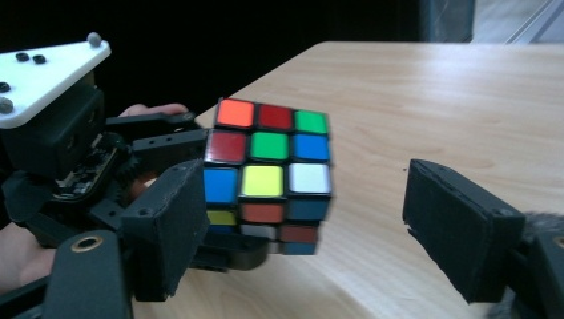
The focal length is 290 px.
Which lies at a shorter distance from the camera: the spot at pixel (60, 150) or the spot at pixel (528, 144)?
The spot at pixel (60, 150), I think.
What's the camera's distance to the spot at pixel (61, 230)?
132 millimeters, roughly.
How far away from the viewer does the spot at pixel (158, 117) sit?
Roughly 187 millimeters from the viewpoint.
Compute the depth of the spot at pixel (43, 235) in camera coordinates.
130 millimeters from the camera.
